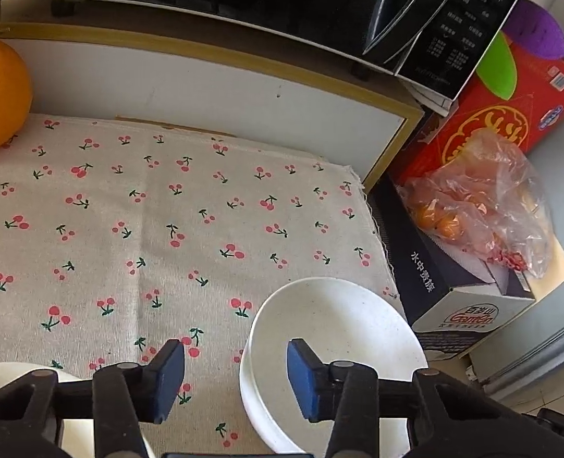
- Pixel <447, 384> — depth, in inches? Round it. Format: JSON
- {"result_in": 3}
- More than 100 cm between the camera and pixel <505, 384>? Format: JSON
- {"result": false}
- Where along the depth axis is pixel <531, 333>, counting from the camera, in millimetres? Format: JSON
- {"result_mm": 593}
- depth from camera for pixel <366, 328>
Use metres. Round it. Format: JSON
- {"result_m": 0.23}
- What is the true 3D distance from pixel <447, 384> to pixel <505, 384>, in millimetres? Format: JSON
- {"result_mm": 707}
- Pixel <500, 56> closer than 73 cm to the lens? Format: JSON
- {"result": true}
